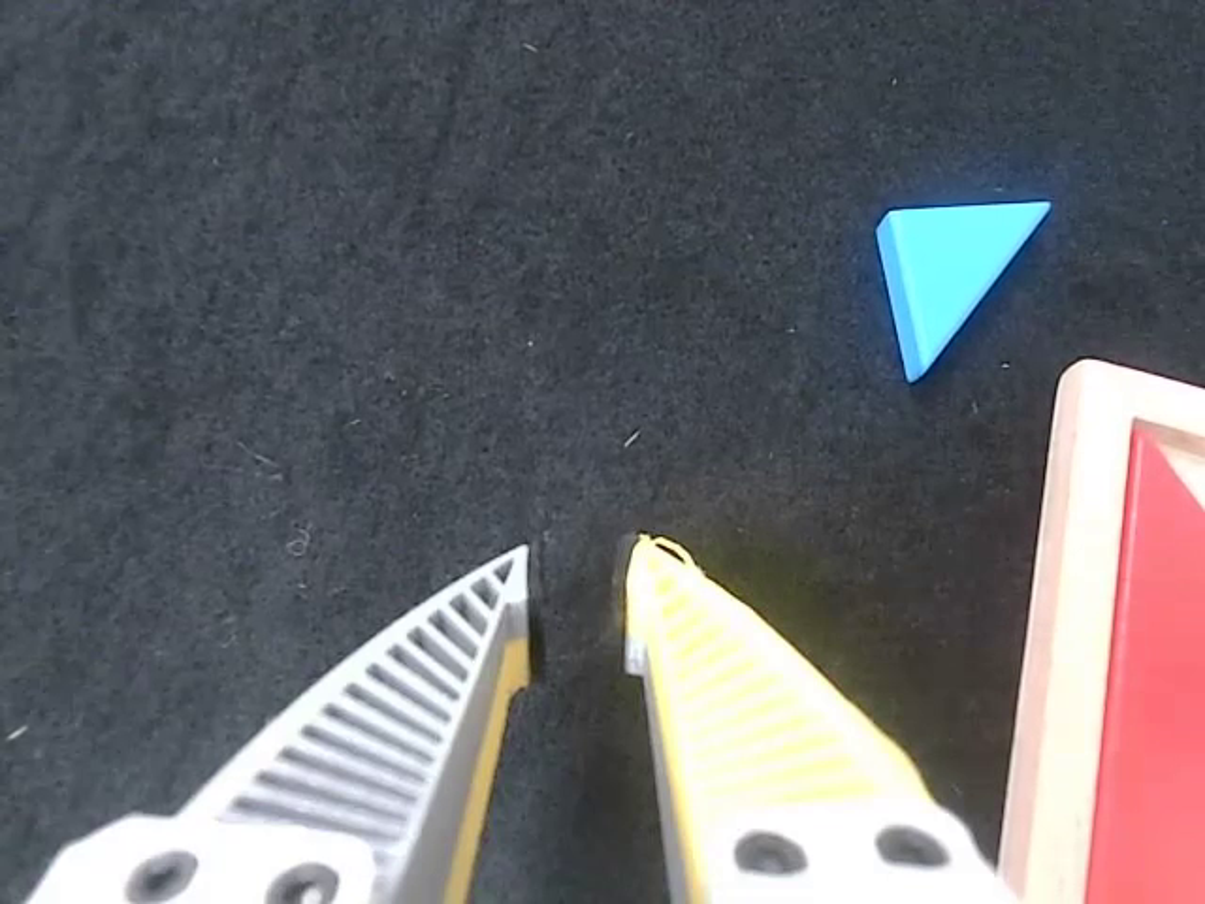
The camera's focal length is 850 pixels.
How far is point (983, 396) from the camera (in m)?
0.166
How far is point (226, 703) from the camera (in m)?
0.146
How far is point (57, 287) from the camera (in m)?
0.167
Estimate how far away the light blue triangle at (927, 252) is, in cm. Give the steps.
Actual span ~ 2.5 cm
Edges: (881, 217), (984, 296)
Span in pixels = sqrt((984 - 881)**2 + (296 - 217)**2) = 130 px
Distance from the camera = focal length * actual span / span in pixels = 850 * 2.5 / 130 = 16.3 cm
